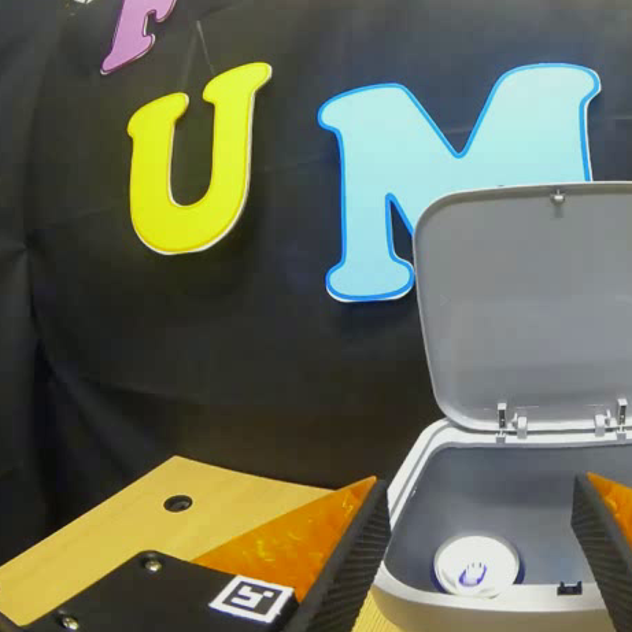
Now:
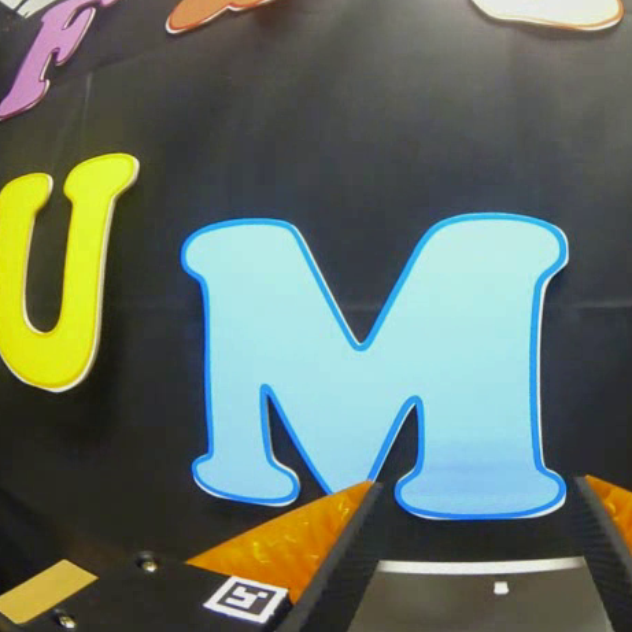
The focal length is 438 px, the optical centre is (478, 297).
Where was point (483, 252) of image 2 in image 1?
[540, 88]
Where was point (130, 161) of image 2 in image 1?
[263, 65]
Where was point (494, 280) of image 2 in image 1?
[549, 104]
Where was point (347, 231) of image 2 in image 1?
[441, 85]
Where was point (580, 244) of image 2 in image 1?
[609, 79]
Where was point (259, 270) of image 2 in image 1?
[381, 117]
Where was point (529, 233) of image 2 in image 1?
[571, 74]
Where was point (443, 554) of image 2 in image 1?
hidden
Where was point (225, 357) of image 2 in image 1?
[357, 181]
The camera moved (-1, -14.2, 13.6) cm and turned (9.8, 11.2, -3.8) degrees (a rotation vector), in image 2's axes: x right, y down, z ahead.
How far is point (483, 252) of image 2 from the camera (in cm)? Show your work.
Match in image 1: (540, 88)
Lens distortion: too large to triangulate
Depth ≈ 33.8 cm
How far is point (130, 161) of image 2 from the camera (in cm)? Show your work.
Match in image 1: (263, 65)
Lens distortion: too large to triangulate
Depth ≈ 32.5 cm
